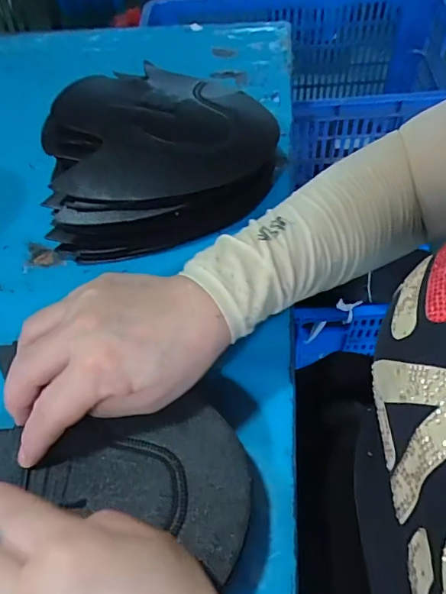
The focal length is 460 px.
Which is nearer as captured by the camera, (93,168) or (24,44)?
(93,168)

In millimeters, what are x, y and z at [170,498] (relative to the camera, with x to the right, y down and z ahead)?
(-28, 107, 244)

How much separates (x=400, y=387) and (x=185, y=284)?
127 mm

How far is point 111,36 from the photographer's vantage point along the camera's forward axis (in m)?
0.636

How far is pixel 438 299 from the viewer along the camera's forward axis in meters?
0.195

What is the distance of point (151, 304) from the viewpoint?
0.834ft

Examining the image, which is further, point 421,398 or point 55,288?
point 55,288

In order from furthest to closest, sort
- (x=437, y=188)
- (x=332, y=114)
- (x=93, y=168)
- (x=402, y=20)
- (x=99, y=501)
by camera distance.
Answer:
(x=402, y=20) → (x=332, y=114) → (x=93, y=168) → (x=437, y=188) → (x=99, y=501)

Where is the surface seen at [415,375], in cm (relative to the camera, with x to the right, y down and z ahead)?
(8.0, 3.2, 19.0)

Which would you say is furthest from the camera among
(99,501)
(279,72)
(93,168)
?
(279,72)

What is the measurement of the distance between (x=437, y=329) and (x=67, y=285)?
0.298 meters

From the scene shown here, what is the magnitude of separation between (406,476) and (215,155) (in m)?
0.290

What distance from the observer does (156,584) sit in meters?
0.176

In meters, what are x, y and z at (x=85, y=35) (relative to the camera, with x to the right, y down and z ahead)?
(-0.192, -0.366, 0.643)

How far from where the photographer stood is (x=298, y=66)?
1.048 metres

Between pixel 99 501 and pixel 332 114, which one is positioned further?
pixel 332 114

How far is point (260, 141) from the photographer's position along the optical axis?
1.332ft

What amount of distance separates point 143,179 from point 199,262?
0.128m

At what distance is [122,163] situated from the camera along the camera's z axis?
369 millimetres

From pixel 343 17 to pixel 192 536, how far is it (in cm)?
100.6

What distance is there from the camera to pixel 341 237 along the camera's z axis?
29.0 centimetres

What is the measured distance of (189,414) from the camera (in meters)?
0.268

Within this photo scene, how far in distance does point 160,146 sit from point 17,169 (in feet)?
0.646
